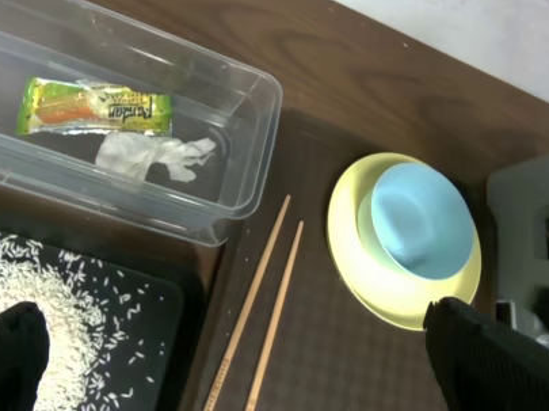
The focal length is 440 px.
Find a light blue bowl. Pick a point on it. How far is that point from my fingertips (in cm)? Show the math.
Where the fingertips would meet: at (229, 323), depth ≈ 9.5 cm
Light blue bowl: at (422, 216), depth ≈ 48.5 cm
Ahead = object depth - fingertip depth = 48.5 - 9.5 = 39.0 cm
Right of the fingertips ≈ 20.9 cm
Down from the fingertips ≈ 2.0 cm
Straight-line distance = sqrt(ahead^2 + right^2 + down^2) = sqrt(39.0^2 + 20.9^2 + 2.0^2) = 44.3 cm
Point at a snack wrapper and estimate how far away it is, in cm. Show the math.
Position in the image: (84, 106)
Opposite edges: (22, 105), (171, 107)
Span in the image = sqrt((171 - 22)^2 + (107 - 105)^2) = 149 px
Real span ≈ 13.3 cm
Distance = focal length * real span / span in the image = 440 * 13.3 / 149 = 39.3 cm
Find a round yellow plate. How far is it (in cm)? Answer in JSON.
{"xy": [397, 295], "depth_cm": 44.9}
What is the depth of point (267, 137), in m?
0.353
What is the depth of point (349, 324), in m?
0.423
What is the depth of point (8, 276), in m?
0.353
